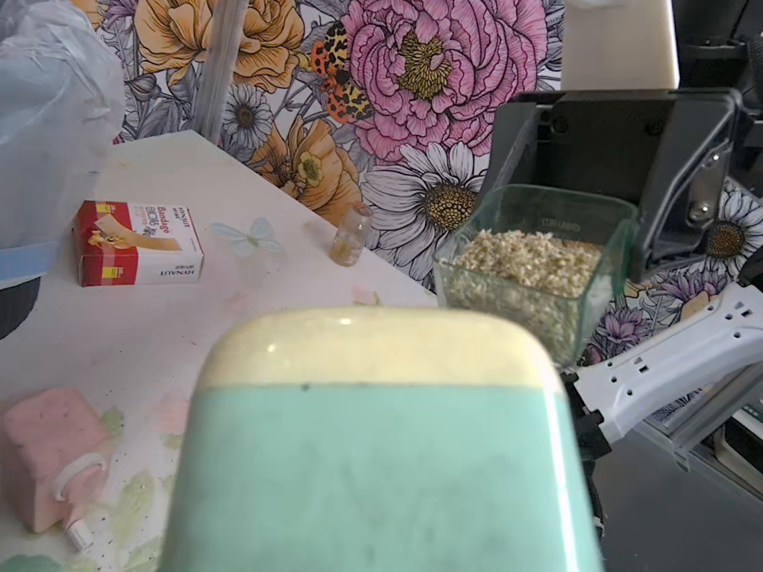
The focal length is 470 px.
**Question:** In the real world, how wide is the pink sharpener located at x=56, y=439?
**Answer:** 7.4 centimeters wide.

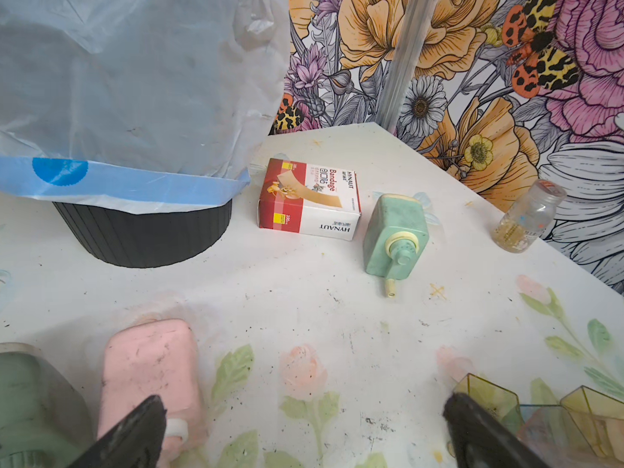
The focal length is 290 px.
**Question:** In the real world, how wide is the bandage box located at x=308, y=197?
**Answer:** 13.2 centimeters wide.

